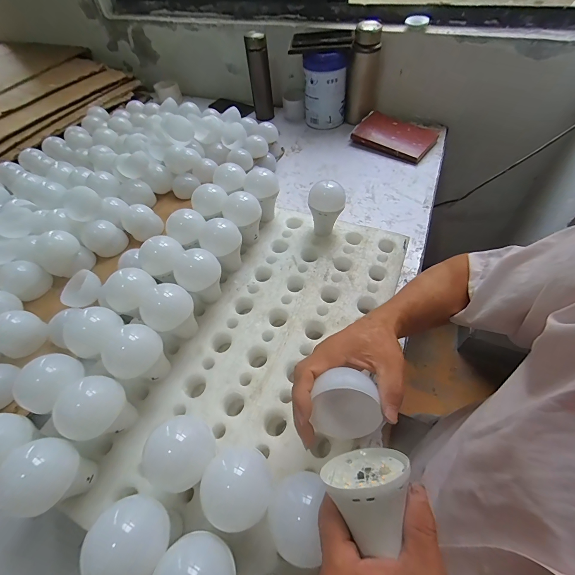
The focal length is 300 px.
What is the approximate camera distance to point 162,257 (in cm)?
45.2

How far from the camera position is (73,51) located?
1199mm

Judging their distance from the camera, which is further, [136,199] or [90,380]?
[136,199]

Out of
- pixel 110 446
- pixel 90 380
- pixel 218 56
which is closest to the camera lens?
pixel 90 380

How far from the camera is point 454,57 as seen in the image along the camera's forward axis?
76.5 centimetres

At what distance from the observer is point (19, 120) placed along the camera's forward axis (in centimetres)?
92.7

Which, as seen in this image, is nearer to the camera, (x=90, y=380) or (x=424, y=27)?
(x=90, y=380)

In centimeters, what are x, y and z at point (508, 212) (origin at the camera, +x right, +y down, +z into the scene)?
(74.8, -25.6, 99.0)

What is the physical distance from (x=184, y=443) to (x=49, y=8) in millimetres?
1639

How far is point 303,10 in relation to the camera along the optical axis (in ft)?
2.802

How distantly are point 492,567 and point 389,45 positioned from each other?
3.360ft

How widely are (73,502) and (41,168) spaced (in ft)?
2.640

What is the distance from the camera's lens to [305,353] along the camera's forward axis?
0.429 meters

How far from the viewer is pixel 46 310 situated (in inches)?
22.09

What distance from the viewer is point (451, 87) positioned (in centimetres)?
83.7

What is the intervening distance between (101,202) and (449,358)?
1.283 metres

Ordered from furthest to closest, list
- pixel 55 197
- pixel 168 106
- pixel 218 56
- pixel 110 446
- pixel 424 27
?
pixel 218 56 → pixel 168 106 → pixel 424 27 → pixel 55 197 → pixel 110 446

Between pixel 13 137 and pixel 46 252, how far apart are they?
0.640m

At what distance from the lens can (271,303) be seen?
0.483 meters

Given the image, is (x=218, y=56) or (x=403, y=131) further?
(x=218, y=56)

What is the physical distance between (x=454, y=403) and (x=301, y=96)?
123.8 cm

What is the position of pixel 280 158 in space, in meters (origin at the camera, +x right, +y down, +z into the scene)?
(-0.019, -0.372, 0.856)

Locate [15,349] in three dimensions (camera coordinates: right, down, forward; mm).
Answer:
(-421, 96, 479)
